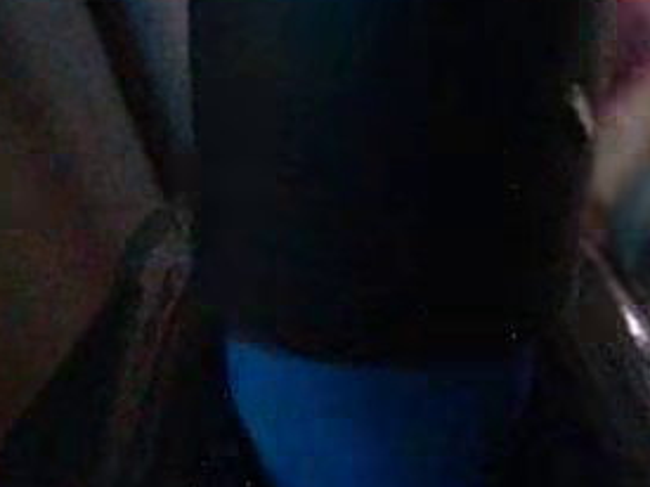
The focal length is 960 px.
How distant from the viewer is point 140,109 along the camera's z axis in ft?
3.033

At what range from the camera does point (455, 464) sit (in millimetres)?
62

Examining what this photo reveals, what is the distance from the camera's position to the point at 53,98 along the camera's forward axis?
2.724 feet

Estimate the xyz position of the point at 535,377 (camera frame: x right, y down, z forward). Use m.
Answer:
(0.014, 0.009, 0.063)

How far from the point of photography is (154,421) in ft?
0.202

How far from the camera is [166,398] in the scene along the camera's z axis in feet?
0.205

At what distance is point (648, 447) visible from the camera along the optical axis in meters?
0.063

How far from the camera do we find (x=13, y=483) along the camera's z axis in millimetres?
62

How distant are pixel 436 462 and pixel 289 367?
1.1 centimetres

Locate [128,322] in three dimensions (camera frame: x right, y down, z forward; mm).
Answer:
(-14, 5, 66)

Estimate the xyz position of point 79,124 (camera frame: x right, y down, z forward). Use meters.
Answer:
(-0.222, -0.109, 0.855)

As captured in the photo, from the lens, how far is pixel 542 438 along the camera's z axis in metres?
0.064

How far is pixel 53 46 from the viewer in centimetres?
82.1
